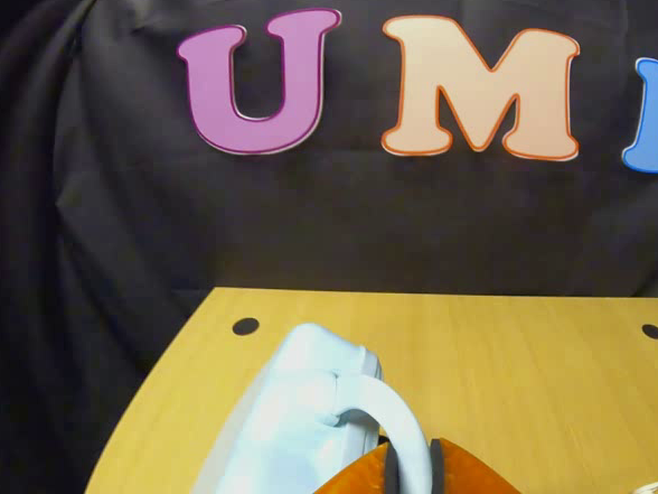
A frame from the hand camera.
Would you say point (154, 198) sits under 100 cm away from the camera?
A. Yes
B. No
A.
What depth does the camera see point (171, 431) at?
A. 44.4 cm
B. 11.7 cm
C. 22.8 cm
A.
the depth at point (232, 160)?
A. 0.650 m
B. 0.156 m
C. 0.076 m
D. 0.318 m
A.
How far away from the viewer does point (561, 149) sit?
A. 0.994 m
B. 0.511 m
B.
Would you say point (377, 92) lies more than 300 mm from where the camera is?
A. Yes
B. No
A.
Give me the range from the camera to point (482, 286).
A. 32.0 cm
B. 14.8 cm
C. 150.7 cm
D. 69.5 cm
D.
